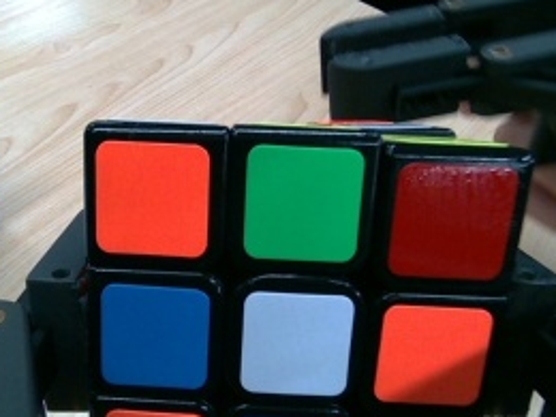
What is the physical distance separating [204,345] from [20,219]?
0.194m

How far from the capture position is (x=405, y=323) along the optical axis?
0.071 meters

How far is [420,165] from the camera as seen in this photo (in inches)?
2.65

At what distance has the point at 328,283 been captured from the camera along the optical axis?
69 mm

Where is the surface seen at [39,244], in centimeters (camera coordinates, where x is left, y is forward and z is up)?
(11.8, 21.6, -1.8)

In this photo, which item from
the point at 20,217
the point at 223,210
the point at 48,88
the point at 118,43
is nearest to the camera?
the point at 223,210

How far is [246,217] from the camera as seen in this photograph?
0.067 metres

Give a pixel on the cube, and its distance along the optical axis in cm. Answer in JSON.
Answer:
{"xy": [302, 296], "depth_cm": 6.9}

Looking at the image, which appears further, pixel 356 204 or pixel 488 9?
pixel 488 9

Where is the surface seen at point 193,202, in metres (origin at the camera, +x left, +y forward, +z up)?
(0.012, 0.066, 0.001)

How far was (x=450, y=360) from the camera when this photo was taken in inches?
2.86

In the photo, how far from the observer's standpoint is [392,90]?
5.90 inches

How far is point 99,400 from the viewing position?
0.230ft

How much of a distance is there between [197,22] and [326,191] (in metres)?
0.372

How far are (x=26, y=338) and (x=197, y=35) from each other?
0.360m

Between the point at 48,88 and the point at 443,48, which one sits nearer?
the point at 443,48

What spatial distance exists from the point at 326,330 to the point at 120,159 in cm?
3.9

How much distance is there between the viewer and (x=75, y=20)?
0.355 m
